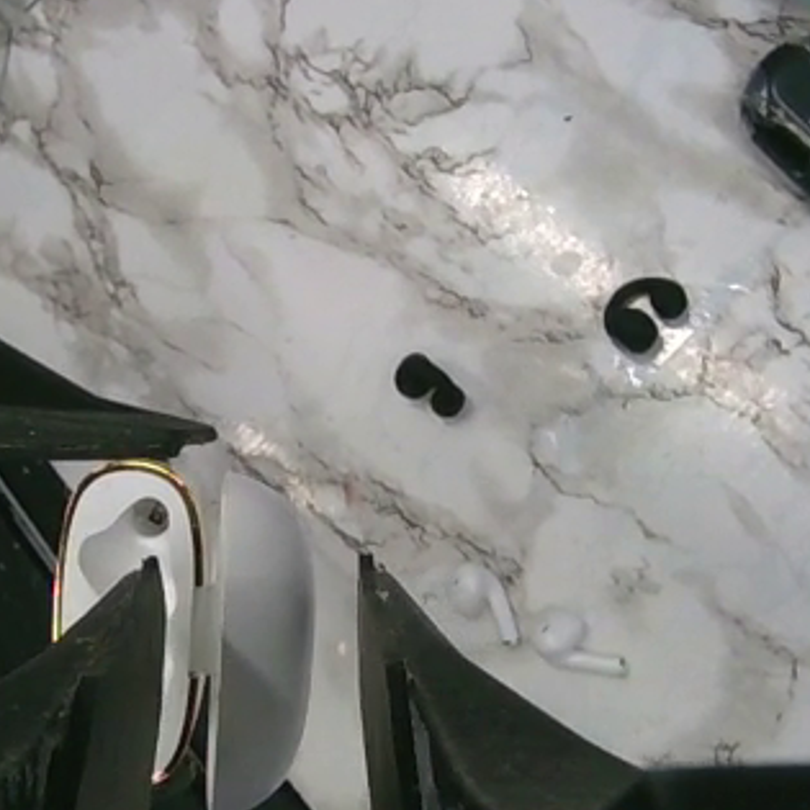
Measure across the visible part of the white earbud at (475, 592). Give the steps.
True size ≈ 2.7 cm
Opposite edges: (452, 576), (515, 620)
Size in the image = sqrt((515 - 452)^2 + (620 - 576)^2) = 77 px
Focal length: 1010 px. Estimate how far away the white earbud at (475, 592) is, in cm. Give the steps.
Depth = focal length * true size / size in the image = 1010 * 2.7 / 77 = 35.4 cm
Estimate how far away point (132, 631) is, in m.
0.120
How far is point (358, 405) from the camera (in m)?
0.381
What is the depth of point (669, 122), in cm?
34.3
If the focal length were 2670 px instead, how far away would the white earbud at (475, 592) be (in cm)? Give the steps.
Depth = focal length * true size / size in the image = 2670 * 2.7 / 77 = 93.6 cm
